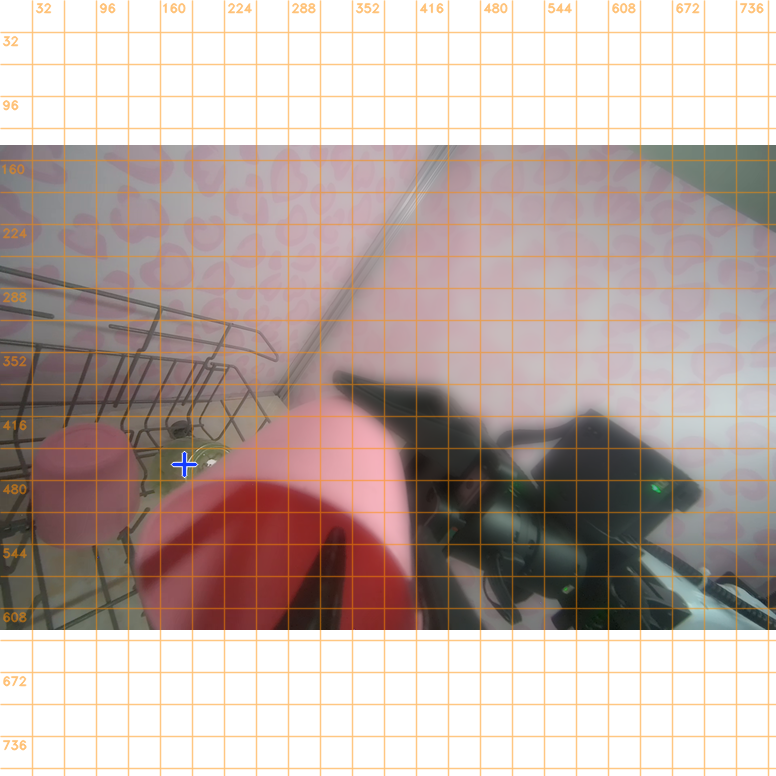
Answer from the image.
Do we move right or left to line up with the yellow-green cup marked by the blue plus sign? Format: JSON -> {"value": "left"}
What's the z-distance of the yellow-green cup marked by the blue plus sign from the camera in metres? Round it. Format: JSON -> {"value_m": 0.33}
